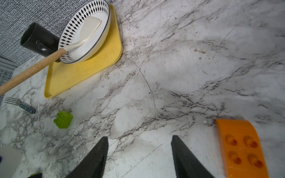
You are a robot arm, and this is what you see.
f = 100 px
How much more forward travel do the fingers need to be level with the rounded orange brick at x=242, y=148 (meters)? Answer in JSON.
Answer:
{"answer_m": 0.007}
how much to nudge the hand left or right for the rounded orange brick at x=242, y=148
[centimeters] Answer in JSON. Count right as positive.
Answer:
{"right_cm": 11.2}
